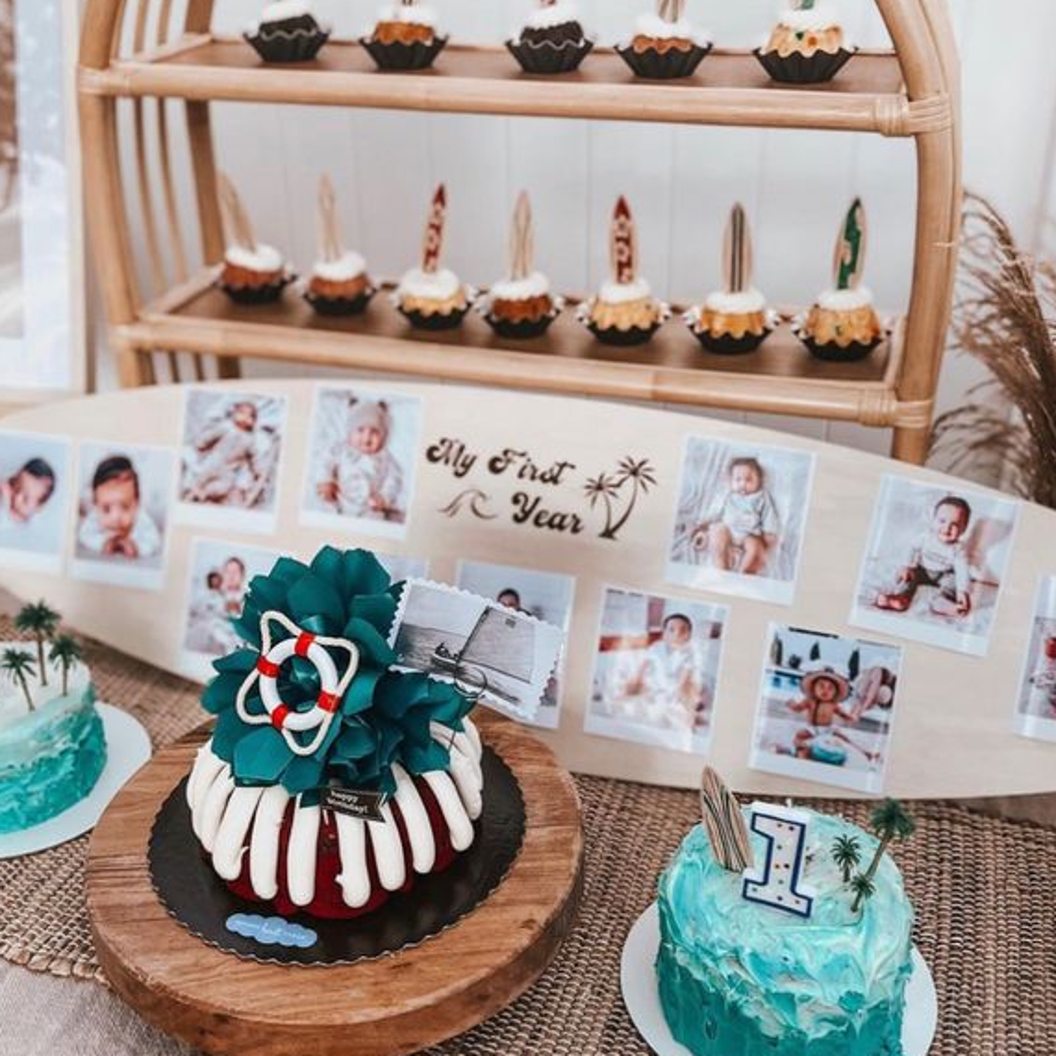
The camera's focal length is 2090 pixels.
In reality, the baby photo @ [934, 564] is 0.3 feet wide.
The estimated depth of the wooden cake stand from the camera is 4.0 feet.
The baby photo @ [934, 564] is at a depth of 4.7 feet.
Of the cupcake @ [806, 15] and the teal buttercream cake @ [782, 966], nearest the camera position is the teal buttercream cake.
